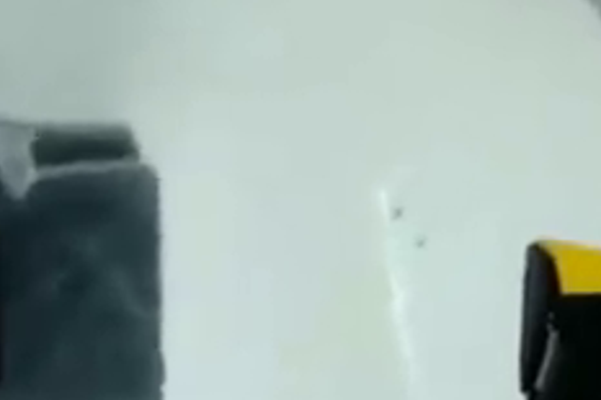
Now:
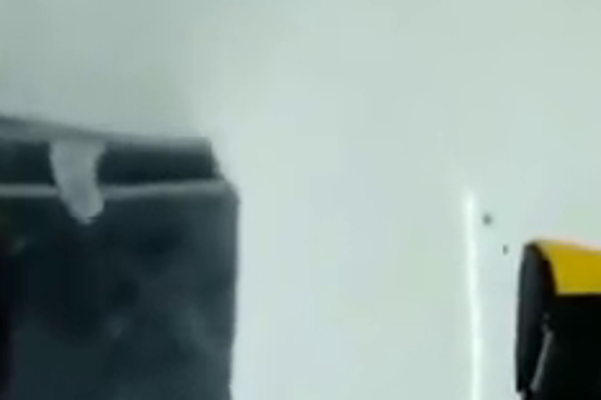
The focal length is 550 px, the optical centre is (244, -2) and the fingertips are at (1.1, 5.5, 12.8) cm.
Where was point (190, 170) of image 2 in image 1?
[113, 152]
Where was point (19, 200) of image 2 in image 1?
out of view
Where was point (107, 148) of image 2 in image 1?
[40, 135]
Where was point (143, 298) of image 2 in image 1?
[75, 266]
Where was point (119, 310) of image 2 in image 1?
[55, 278]
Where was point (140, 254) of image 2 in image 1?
[72, 228]
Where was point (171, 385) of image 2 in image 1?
[104, 346]
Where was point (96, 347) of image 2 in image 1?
[34, 308]
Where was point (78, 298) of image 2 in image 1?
[18, 266]
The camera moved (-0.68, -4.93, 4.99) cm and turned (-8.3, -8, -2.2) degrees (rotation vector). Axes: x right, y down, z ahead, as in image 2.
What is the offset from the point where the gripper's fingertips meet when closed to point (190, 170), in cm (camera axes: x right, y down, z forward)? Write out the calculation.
In image 1: (113, 152)
Lens distortion: small
Corrected for the turn = (113, 152) rotated by (8.3, 8, 2.2) degrees = (191, 63)
Parallax in y = 63 - 170 = -107 px
Pixels from centre = 63 - (-2) = 65 px
Depth = (focal length · move down - pixels from centre · move ahead) / parallax = (550 · (-4.93) - 65 · 4.99) / (-107) = (-2711.5 - 324.35) / (-107) = -3035.85 / (-107) = 28.4 cm
Right of the camera ≈ -2.9 cm
Down from the camera ≈ 9.2 cm
From the fingertips = (right, down, depth) - fingertips = (-2.9, 9.2, 28.4) - (1.1, 5.5, 12.8) = (-4.0, 3.7, 15.6) cm
Would the fingertips close on that exact spot? no
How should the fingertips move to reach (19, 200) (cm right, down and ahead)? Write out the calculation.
In image 1: out of view, so can't triangulate
Estimated depth ≈ 26.1 cm
Right of the camera ≈ -12.0 cm
Down from the camera ≈ 10.7 cm
From the fingertips = (right, down, depth) - fingertips = (-12.0, 10.7, 26.1) - (1.1, 5.5, 12.8) = (-13.1, 5.2, 13.3) cm
Would the fingertips close on that exact spot? no
